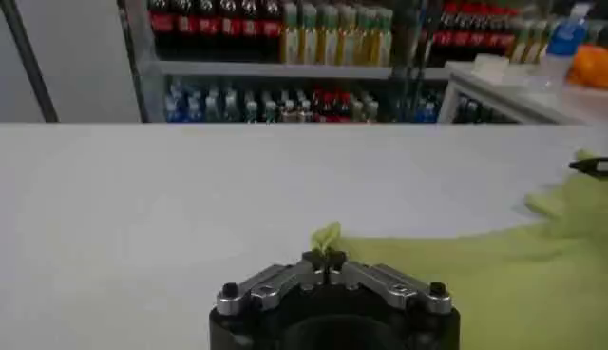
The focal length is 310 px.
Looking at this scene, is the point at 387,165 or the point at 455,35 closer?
the point at 387,165

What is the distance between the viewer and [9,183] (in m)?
0.33

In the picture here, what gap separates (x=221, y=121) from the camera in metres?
1.21

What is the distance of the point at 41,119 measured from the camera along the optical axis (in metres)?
1.63

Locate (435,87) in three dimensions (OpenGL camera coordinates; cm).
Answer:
(58.7, 41.3, -140.3)

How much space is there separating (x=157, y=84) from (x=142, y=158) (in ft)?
2.91

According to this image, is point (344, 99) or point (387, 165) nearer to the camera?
point (387, 165)

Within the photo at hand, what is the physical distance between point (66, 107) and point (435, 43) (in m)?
1.82

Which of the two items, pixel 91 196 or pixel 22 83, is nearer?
pixel 91 196

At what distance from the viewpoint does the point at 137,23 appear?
3.177 feet

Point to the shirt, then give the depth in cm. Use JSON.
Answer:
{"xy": [494, 284], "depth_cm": 25.3}

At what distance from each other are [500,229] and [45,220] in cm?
44.0

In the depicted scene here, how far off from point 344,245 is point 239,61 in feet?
3.22

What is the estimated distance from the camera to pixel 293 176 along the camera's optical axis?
1.246ft

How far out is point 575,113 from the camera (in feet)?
2.30

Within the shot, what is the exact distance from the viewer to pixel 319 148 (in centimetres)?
44.3

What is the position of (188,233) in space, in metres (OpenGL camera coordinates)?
(-0.106, -0.049, -0.284)

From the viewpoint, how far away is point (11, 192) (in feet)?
1.03
